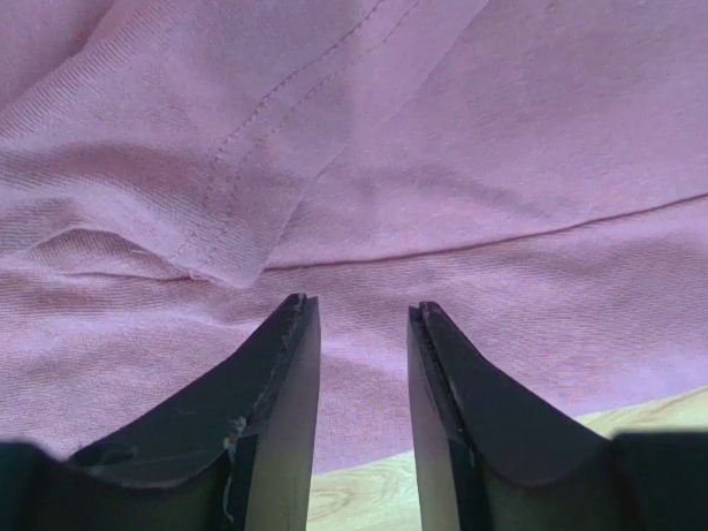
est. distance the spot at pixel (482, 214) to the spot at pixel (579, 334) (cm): 4.2
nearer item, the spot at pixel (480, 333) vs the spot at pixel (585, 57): spot at pixel (585, 57)
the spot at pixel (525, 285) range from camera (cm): 18.6
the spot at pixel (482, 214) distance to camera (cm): 17.7
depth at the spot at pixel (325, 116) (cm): 14.6
